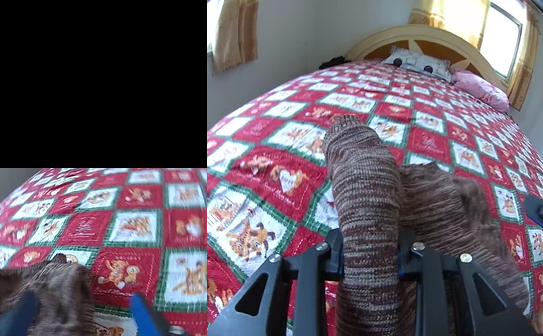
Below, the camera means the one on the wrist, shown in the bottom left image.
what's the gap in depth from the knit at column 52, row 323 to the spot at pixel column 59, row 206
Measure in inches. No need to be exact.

About 10 in.

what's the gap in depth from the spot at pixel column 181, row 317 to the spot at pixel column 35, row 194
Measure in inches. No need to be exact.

About 15 in.

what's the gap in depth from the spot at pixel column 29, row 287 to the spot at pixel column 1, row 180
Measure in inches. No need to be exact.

About 44 in.

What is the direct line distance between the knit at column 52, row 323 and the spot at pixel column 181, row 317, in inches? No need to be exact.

About 5 in.

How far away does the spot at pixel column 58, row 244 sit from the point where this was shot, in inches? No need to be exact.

About 12 in.

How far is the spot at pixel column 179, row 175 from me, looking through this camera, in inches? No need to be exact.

About 15 in.

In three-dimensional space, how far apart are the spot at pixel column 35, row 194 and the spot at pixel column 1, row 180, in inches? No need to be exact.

About 46 in.

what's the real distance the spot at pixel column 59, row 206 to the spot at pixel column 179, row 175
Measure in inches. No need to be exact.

About 12 in.

